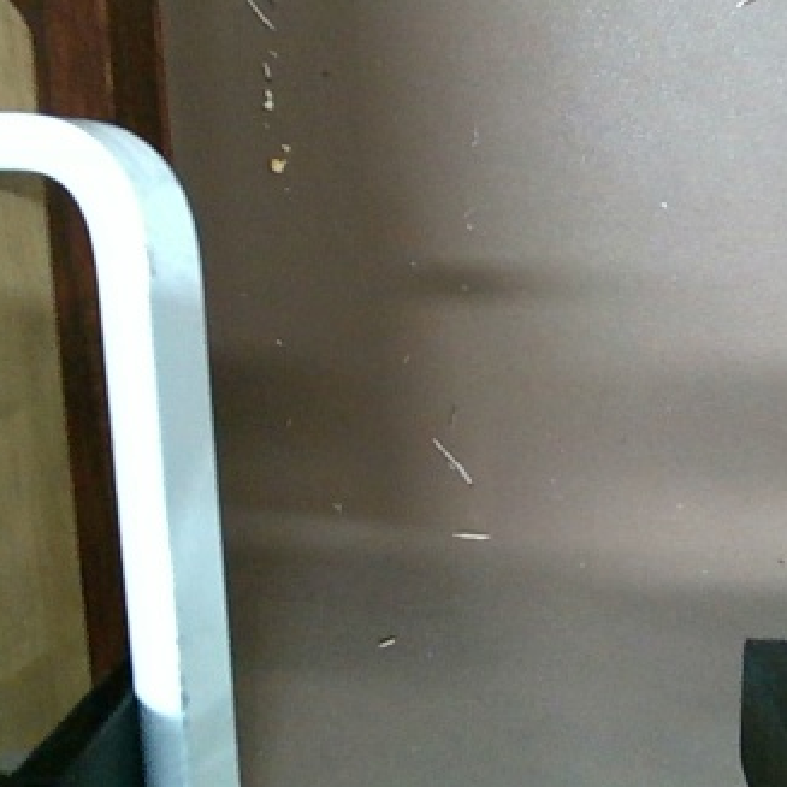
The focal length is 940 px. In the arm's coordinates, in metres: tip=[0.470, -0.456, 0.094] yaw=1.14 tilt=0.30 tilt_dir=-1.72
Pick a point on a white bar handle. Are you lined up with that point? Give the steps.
White bar handle: at (128, 196)
Spot straight below the gripper: (597, 469)
Gap right in the picture: about -0.028 m
Gap up in the picture: about 0.084 m
Picture right, in the arm's axes = (cos(yaw), sin(yaw)) = (cos(1.14), sin(1.14)) = (0.418, 0.909)
Picture up, in the arm's axes = (-sin(yaw), cos(yaw)) = (-0.909, 0.418)
Move = gap right * picture right + gap up * picture up = -0.028 * (0.418, 0.909) + 0.084 * (-0.909, 0.418) = (-0.088, 0.010) m
Target = tip + move = (0.470, -0.456) + (-0.088, 0.010) = (0.382, -0.446) m
Length of the move = sqrt((-0.088)^2 + 0.010^2) = 0.089 m
Lined up (within 0.02 m)? 0.089 >= 0.02, so no
